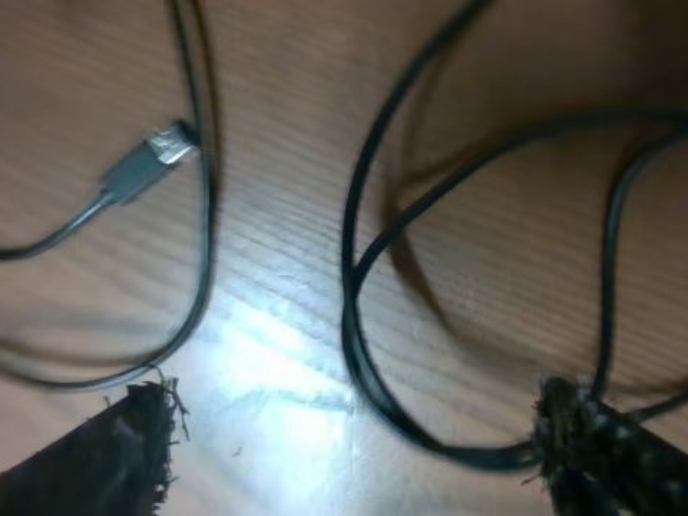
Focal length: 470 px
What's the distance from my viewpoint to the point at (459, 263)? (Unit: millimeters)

176 millimeters.

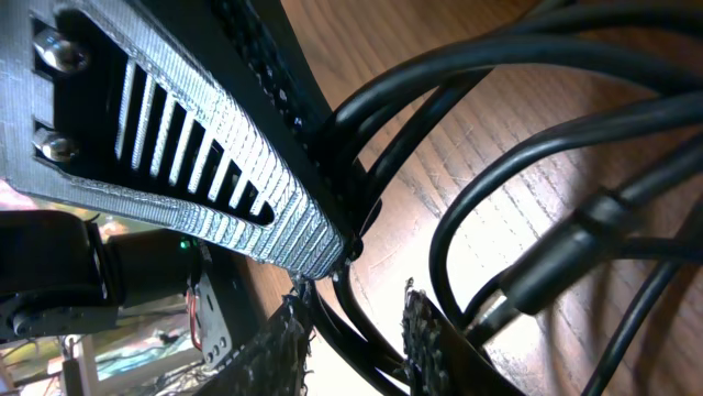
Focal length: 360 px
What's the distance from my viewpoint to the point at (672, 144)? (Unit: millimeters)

106 millimeters.

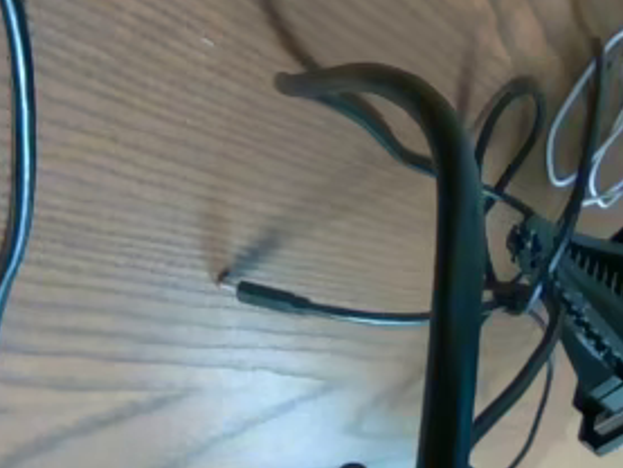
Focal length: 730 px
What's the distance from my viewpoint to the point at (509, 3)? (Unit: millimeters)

299 millimeters.

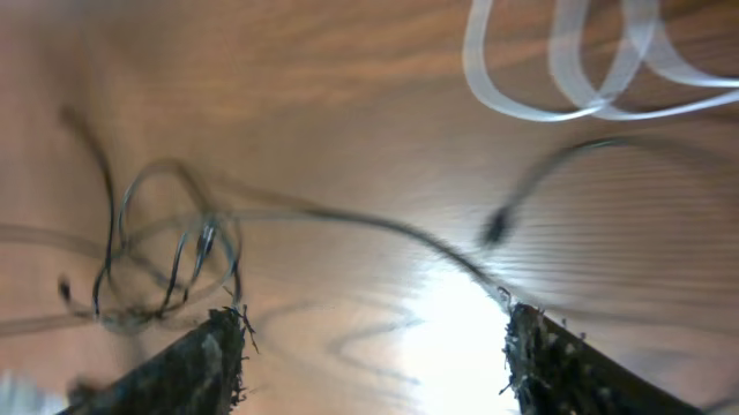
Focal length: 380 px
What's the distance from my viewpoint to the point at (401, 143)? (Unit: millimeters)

279 millimeters.

